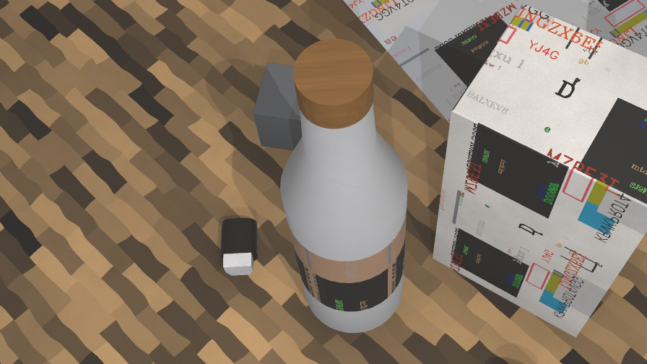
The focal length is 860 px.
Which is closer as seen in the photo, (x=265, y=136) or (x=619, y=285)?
(x=619, y=285)

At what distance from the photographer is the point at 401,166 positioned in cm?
39.9

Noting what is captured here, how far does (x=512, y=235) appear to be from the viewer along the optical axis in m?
0.443

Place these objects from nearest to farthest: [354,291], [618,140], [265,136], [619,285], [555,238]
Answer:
1. [618,140]
2. [555,238]
3. [354,291]
4. [619,285]
5. [265,136]

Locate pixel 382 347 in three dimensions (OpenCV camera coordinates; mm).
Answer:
(35, 97, 510)

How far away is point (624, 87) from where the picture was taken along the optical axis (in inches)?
14.86

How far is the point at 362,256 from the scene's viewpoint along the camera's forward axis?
40.9 cm

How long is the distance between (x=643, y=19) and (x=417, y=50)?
0.523 ft

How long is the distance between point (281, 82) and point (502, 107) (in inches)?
7.99

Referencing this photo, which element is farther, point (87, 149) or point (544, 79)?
point (87, 149)

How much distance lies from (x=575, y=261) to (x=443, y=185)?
0.075 m

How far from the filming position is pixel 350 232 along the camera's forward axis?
387mm

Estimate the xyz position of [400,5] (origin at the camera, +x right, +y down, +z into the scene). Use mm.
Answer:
(55, -127, 622)

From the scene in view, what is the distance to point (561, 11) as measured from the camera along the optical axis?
0.611 meters

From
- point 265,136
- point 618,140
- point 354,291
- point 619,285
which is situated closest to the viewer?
point 618,140

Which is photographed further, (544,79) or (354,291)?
(354,291)

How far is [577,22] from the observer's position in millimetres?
606

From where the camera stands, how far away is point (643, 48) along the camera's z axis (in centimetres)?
59.2

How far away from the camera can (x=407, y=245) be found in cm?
53.8

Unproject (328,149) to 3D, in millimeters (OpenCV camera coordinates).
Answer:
(2, -13, 346)

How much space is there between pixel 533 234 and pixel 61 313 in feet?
0.955

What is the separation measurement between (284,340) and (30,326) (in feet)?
0.517

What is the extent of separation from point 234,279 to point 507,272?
16.7cm
